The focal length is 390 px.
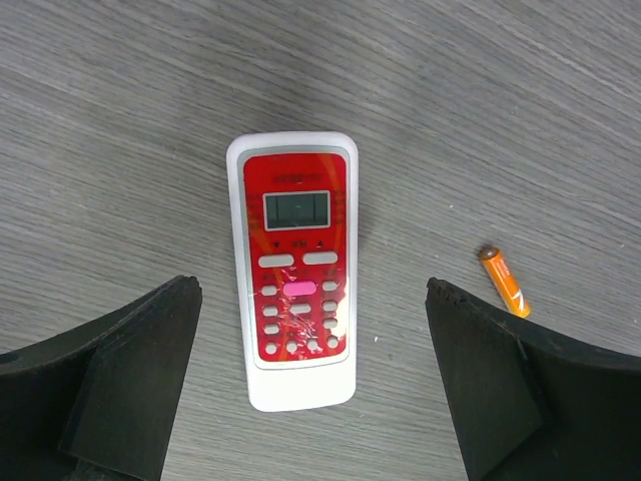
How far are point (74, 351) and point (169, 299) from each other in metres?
0.045

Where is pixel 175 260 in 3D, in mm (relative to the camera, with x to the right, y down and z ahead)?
(-66, 8, 178)

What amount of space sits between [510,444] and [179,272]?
0.145m

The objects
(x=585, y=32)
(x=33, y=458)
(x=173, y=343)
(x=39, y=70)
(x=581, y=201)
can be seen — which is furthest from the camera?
(x=581, y=201)

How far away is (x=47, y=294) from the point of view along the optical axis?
174 millimetres

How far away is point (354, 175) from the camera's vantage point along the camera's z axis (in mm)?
163

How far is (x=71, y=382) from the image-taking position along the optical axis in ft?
0.235

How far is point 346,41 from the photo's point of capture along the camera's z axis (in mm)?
161

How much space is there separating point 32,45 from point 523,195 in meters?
0.220

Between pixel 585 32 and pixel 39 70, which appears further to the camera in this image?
pixel 585 32

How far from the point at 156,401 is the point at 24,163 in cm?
11.6

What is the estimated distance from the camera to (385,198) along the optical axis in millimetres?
184

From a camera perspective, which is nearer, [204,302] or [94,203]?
[94,203]

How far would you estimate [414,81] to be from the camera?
0.170 m

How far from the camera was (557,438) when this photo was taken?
2.71 inches

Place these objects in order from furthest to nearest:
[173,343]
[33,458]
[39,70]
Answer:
[39,70] > [173,343] > [33,458]

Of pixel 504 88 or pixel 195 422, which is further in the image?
pixel 195 422

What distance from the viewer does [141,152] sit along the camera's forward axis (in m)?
0.162

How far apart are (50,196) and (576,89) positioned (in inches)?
9.41

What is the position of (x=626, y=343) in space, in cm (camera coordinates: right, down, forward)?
(18.3, 6.1, 23.4)

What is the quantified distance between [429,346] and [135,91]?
7.29 inches

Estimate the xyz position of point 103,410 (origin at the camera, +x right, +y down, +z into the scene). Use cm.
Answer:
(-4.6, 3.5, 8.2)

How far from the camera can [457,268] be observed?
0.201m
